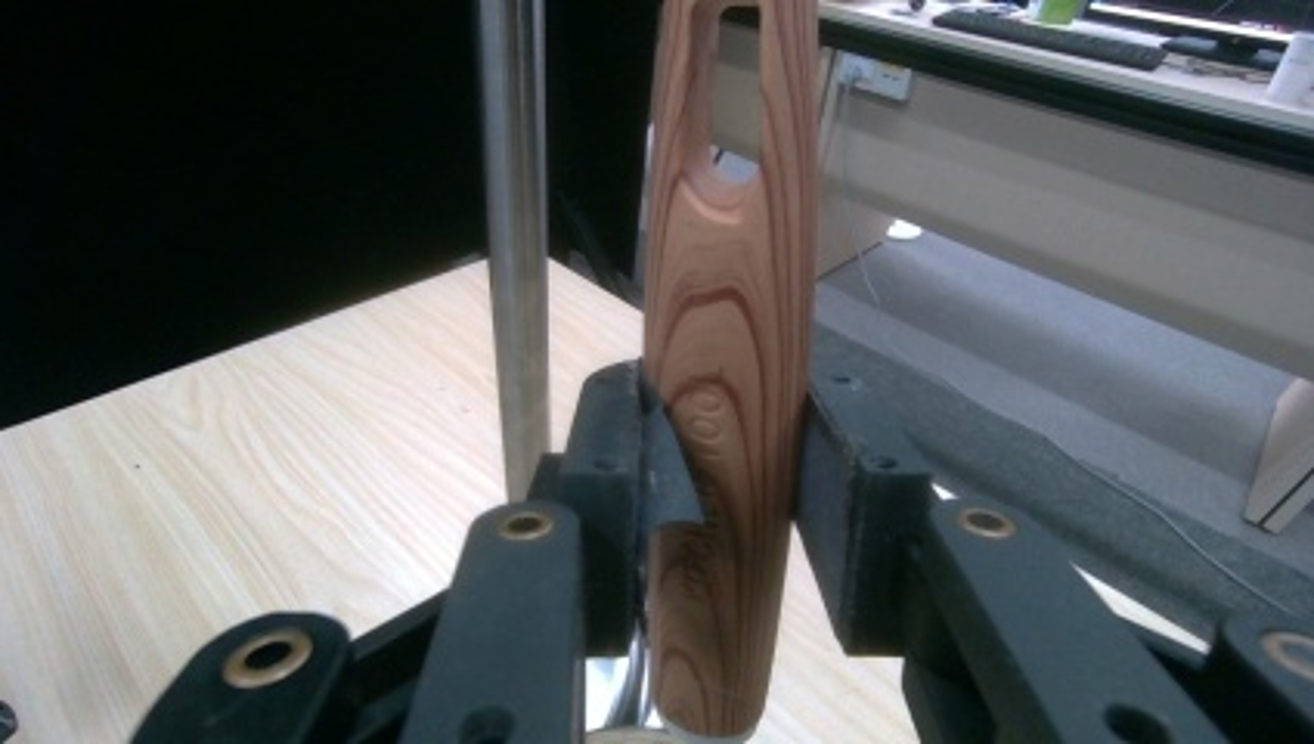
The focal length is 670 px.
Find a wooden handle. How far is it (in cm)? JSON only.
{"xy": [732, 230], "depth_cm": 8.6}
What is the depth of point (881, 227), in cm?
155.4
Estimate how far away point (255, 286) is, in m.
1.044
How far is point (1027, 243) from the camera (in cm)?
110.9
